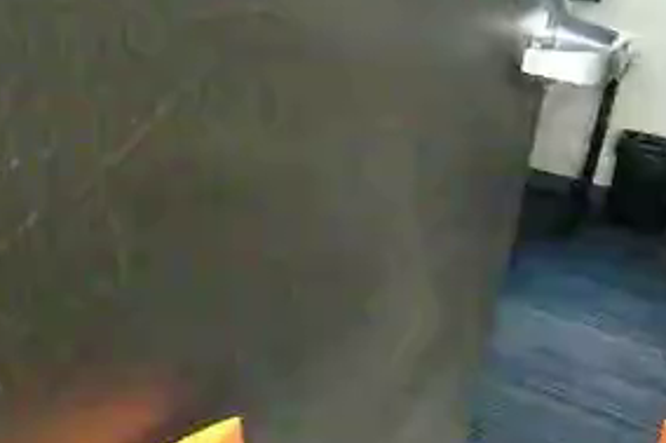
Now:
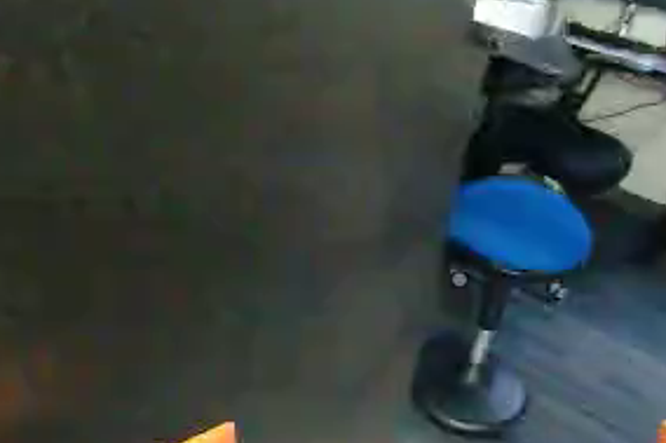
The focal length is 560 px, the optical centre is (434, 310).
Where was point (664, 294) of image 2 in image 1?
[583, 261]
